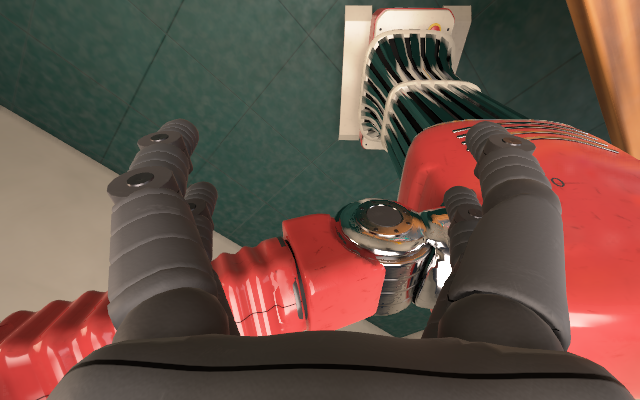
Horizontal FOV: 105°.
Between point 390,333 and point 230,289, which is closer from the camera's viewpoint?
point 230,289

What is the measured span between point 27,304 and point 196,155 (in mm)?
950

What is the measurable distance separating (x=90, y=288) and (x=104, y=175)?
69.9 centimetres

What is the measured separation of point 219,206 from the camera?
5.628ft

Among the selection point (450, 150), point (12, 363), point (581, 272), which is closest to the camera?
point (12, 363)

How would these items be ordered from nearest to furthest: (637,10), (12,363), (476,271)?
(476,271), (12,363), (637,10)

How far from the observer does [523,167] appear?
0.264 feet

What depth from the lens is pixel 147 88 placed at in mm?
1251

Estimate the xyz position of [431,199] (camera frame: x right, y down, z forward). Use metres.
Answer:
(0.154, -0.001, 0.343)

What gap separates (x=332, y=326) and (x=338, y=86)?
1197 millimetres

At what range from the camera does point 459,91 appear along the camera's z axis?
0.614 metres

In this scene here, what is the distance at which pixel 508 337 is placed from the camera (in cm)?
3.9

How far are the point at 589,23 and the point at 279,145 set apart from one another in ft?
3.968

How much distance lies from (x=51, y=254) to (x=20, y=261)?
0.094m

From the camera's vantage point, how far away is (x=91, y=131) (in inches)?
55.21

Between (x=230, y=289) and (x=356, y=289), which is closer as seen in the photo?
(x=230, y=289)

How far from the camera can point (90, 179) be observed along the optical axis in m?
1.440

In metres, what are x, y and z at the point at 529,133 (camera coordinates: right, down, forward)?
(0.296, -0.094, 0.349)

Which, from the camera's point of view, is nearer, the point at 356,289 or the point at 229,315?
the point at 229,315

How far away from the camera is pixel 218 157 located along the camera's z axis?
1.480 m

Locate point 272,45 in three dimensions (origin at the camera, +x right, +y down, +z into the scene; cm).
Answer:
(-21.5, -70.0, 112.1)

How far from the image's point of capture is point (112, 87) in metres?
1.253

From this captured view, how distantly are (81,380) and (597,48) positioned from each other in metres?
0.786
